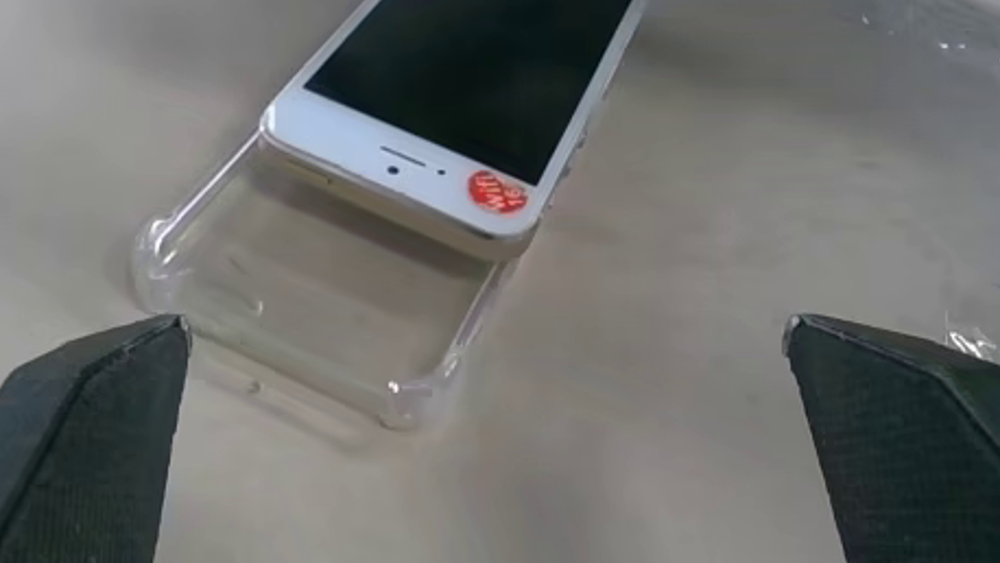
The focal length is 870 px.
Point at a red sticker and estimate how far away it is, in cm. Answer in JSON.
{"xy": [490, 190], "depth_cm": 15.4}
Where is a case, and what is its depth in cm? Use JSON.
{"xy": [295, 282], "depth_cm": 14.3}
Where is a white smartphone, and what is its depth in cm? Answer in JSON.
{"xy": [442, 112], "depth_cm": 16.5}
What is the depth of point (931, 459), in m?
0.07
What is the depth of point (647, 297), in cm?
15.4
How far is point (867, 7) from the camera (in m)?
0.24
